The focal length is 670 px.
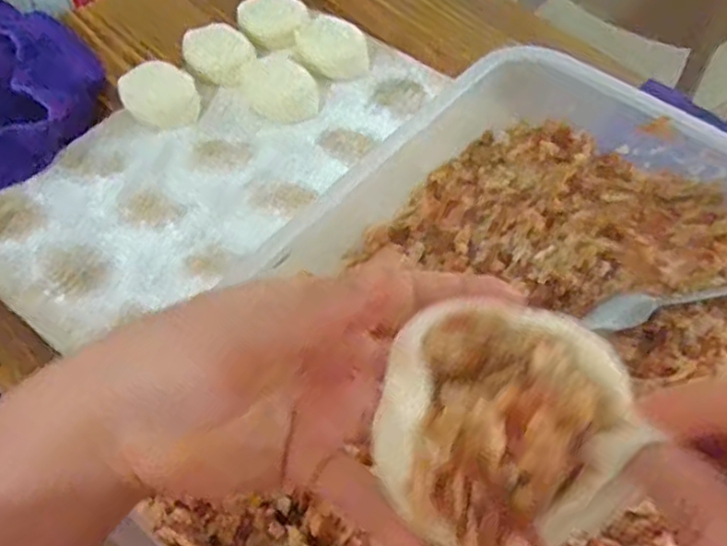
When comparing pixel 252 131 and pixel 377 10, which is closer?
pixel 252 131

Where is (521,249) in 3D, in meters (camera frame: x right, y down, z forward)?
(0.093, -0.013, 0.409)

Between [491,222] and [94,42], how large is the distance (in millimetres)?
480

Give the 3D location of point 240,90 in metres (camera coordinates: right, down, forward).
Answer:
(-0.108, -0.156, 0.583)

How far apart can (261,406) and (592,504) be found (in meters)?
0.10

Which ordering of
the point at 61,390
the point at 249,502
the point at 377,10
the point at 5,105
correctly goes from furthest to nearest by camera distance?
the point at 377,10 > the point at 5,105 > the point at 249,502 > the point at 61,390

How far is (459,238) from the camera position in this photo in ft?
1.36

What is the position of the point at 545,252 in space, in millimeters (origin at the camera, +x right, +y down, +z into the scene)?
(106, -11, 406)

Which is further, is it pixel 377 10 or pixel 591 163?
pixel 377 10

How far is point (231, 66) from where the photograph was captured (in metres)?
0.59

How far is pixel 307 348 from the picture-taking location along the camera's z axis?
232 millimetres

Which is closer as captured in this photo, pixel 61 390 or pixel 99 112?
pixel 61 390

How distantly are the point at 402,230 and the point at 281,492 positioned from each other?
0.19 m

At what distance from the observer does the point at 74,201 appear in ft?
1.68

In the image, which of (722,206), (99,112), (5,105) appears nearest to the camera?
(722,206)

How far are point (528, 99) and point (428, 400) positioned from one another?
442mm

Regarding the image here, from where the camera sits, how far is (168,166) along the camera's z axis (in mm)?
548

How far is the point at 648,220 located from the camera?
0.41m

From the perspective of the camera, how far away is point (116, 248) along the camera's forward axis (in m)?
0.49

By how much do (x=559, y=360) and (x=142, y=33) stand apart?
0.69 m

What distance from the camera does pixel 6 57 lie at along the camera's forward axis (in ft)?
1.79

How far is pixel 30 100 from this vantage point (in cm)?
53.7

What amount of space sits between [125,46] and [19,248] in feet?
1.04
